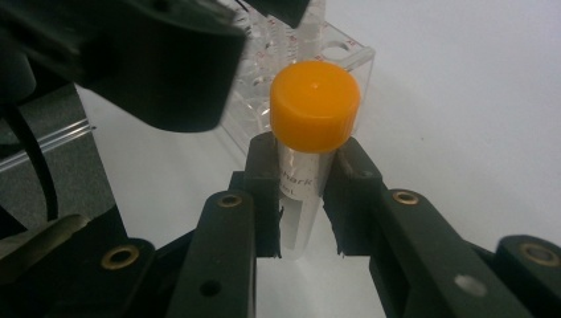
The physical width of the orange cap at (314, 89) comes out to 1.7 cm.
The camera's distance to the orange cap at (314, 89) comes out to 5.7 cm.
